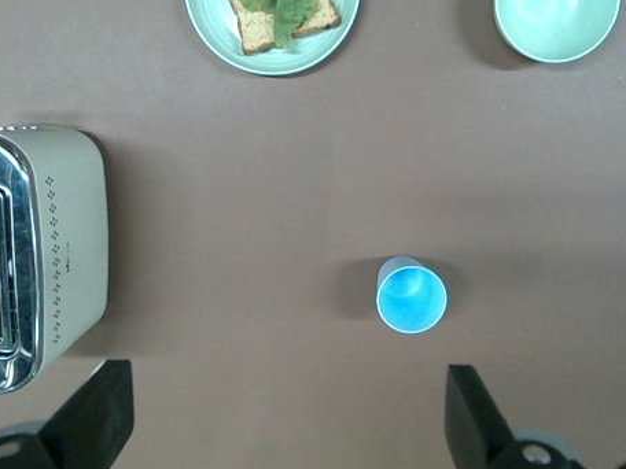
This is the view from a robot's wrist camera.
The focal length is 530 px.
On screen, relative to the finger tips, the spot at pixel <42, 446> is lower.
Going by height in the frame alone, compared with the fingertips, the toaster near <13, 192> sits higher.
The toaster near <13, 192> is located 0.416 m from the end effector's fingertips.
